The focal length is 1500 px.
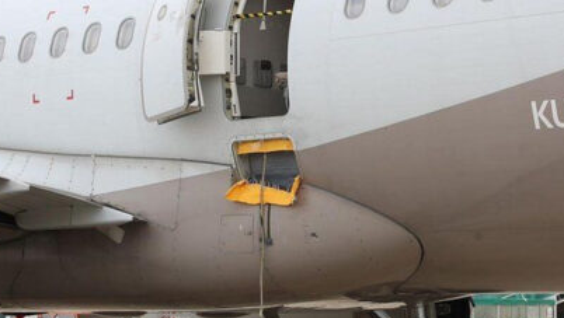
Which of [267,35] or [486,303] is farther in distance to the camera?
[486,303]

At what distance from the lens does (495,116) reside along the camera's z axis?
412 inches

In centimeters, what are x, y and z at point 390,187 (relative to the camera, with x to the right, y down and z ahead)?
(81, 21, 1114)

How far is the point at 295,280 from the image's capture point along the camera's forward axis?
463 inches

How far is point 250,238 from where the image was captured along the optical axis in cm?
1175

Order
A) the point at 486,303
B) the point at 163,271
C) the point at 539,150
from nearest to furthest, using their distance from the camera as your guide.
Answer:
1. the point at 539,150
2. the point at 163,271
3. the point at 486,303

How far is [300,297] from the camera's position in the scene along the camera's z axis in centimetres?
1206

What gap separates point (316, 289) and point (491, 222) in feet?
5.47

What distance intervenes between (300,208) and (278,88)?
45.9 inches

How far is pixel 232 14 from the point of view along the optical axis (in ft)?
39.4

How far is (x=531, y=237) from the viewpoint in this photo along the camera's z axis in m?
10.8

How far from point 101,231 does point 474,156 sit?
11.4 ft

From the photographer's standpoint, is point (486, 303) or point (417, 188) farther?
point (486, 303)

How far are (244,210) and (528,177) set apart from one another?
2417 mm

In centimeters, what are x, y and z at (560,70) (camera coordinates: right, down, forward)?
(187, -59, 1008)

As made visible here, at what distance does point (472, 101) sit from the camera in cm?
1053

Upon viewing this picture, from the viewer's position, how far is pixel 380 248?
1142 centimetres

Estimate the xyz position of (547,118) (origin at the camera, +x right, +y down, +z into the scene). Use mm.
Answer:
(1813, -278, 10222)

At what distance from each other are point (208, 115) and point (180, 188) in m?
0.64

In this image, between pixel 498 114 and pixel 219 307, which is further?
pixel 219 307

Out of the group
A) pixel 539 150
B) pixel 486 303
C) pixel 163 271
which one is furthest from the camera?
pixel 486 303

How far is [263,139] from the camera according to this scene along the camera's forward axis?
11.7 m

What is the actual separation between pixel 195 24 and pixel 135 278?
7.13 feet
